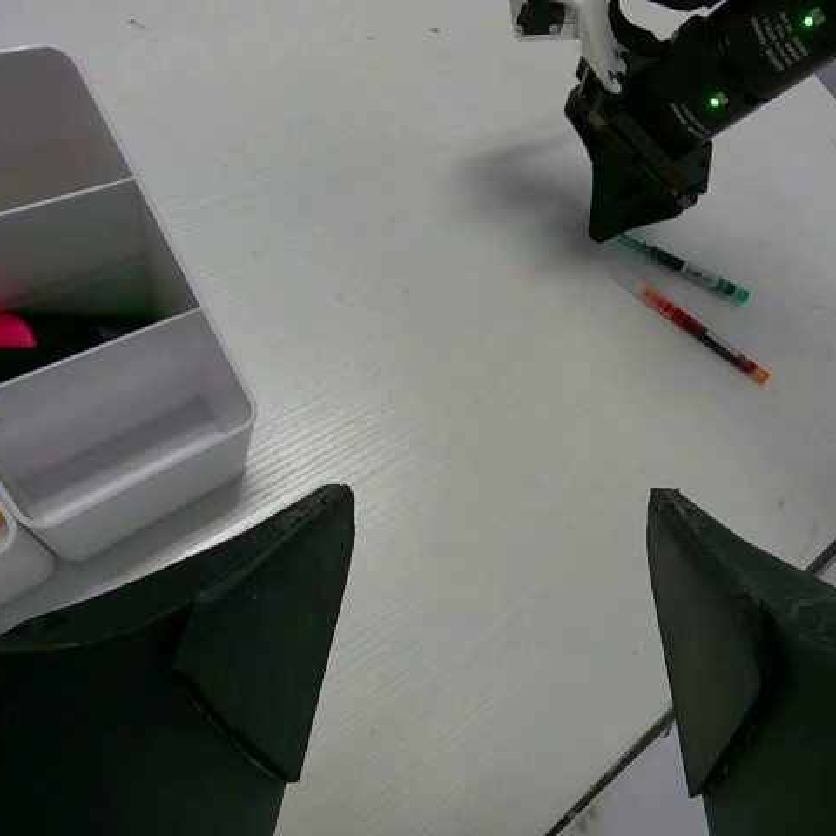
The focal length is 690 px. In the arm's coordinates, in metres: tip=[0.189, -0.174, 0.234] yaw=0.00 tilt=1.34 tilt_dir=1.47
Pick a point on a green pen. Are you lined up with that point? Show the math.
Green pen: pixel (667, 260)
Spot straight below the gripper: (339, 636)
Error right in the picture ≈ 0.208 m
Error up in the picture ≈ 0.280 m
Picture right, in the arm's axes = (cos(yaw), sin(yaw)) = (cos(0.00), sin(0.00)) = (1.000, 0.000)
Picture up, in the arm's axes = (-sin(yaw), cos(yaw)) = (0.000, 1.000)
Move = error right * picture right + error up * picture up = 0.208 * (1.000, 0.000) + 0.280 * (0.000, 1.000) = (0.208, 0.280) m
Target = tip + move = (0.189, -0.174) + (0.208, 0.280) = (0.397, 0.106) m
Length of the move = sqrt(0.208^2 + 0.280^2) = 0.349 m
Lined up (within 0.02 m)? 0.349 >= 0.02, so no
